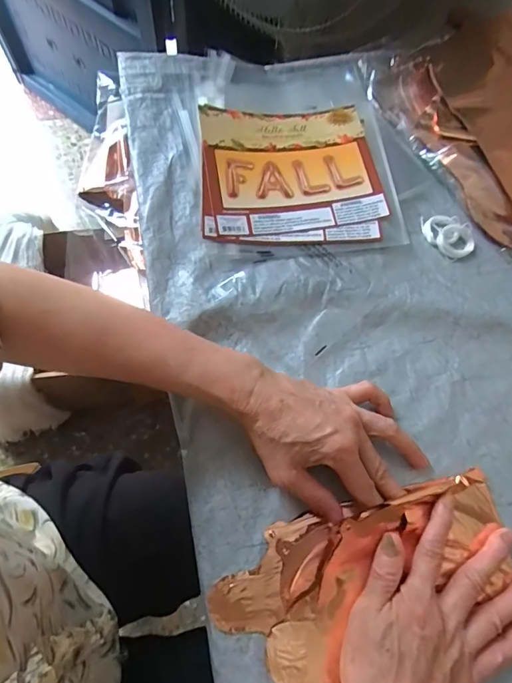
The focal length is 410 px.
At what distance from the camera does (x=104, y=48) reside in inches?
45.51

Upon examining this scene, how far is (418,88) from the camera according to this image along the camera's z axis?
51.8 centimetres

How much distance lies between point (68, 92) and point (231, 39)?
0.972 m

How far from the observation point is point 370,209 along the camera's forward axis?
1.503ft

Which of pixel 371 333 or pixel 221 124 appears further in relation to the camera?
pixel 221 124

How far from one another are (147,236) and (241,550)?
1.002 feet

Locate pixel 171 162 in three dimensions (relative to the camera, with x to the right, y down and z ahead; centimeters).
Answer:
(-9.3, -19.6, 45.1)

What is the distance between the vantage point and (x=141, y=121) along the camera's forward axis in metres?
0.464

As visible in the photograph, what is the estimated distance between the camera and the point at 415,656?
289 mm

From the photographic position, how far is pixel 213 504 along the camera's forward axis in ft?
1.173

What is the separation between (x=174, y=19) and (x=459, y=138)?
0.765 metres

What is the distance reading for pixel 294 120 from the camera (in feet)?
1.653

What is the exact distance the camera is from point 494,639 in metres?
0.316

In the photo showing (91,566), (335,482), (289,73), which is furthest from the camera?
(289,73)

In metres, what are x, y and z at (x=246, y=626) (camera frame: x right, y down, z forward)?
(-0.008, 0.221, 0.321)

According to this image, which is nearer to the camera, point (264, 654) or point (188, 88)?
point (264, 654)

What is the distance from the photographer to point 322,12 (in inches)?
27.64

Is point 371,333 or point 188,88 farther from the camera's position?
point 188,88

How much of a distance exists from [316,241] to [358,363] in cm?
14.1

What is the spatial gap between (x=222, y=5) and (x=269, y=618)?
3.041ft

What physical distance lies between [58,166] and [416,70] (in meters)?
1.279

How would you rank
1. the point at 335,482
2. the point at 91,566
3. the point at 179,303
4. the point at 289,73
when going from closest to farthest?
the point at 335,482, the point at 179,303, the point at 91,566, the point at 289,73

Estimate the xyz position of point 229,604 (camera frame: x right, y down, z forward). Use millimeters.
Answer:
(-21, 209, 328)
